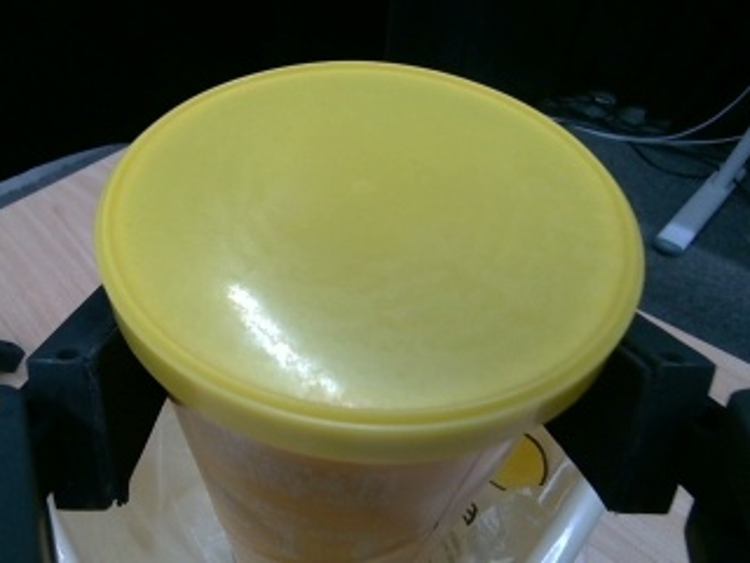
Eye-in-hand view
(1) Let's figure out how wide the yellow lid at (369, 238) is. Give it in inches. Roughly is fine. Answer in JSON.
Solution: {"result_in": 3}
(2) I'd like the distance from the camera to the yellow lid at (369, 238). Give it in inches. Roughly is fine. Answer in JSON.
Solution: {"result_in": 3}
